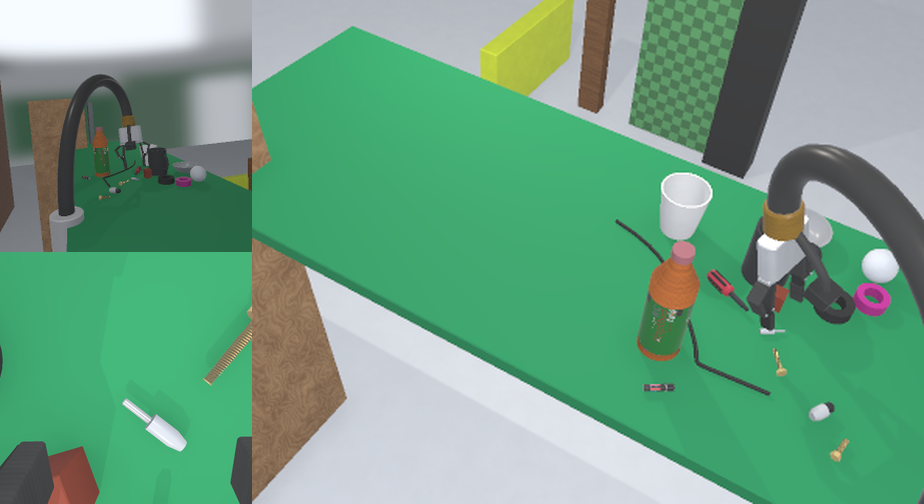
**Could you tell me how far apart the surface at [80, 284] and the block seen at [72, 478] really are, in millimetres? Number only.**
99

**How far does the block seen at [72, 478] lie from the point of view of this shot, in millimetres? Number only.**
120

**what depth is the plug seen at [158, 427] at
[millimetres] Number only.**
124

**is the surface at [80, 284] closer than 200 mm to the camera
True or false?**
true

